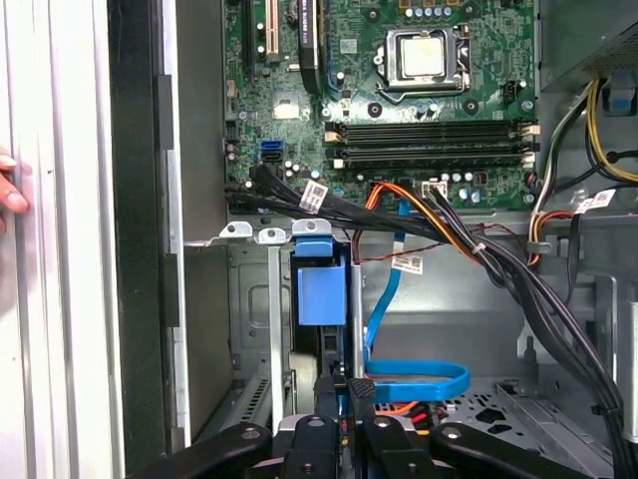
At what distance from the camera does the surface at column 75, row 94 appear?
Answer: 35cm or so.
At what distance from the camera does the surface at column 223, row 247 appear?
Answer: 32cm or so.
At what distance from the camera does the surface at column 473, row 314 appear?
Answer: 33cm or so.
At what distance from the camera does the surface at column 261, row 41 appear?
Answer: 31cm or so.
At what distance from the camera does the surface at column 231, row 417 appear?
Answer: 26cm or so.
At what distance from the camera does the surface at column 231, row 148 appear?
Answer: 31cm or so.
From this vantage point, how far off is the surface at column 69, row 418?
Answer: 35cm, roughly.
